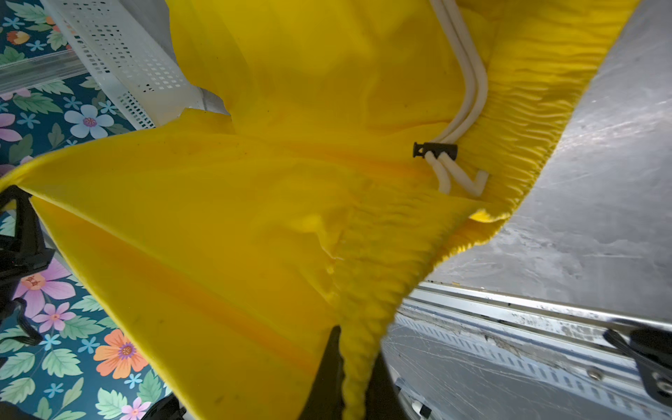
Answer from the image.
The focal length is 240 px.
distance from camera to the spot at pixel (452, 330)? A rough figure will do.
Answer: Looks like 0.34 m.
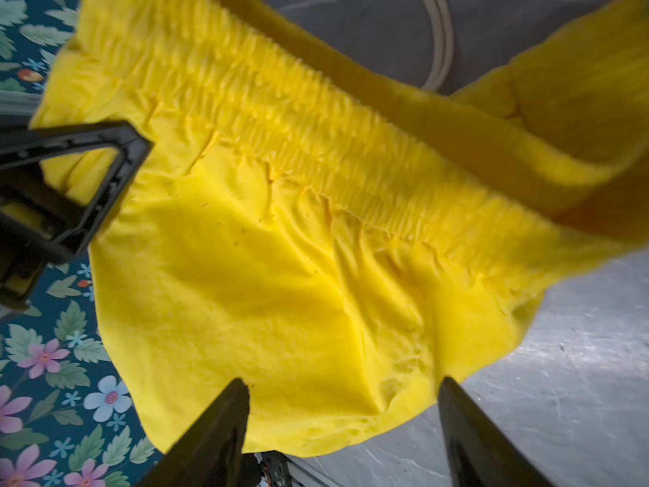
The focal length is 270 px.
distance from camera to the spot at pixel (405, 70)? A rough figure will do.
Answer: Looks like 0.19 m.
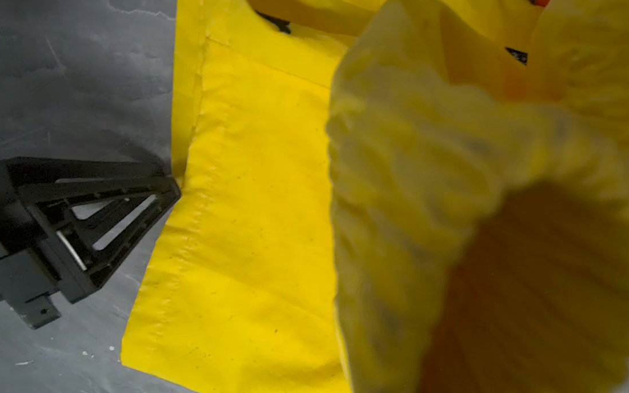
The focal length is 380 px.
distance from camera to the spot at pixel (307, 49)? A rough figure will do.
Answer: Looks like 0.26 m.
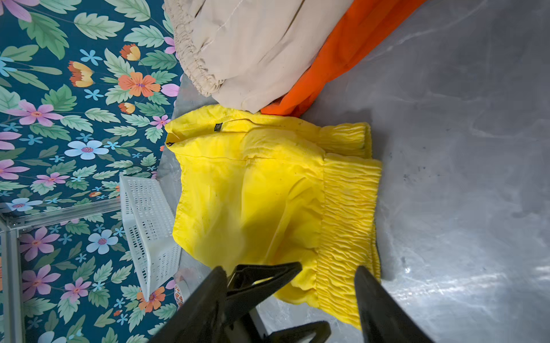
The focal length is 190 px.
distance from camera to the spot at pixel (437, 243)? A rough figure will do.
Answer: Looks like 0.16 m.
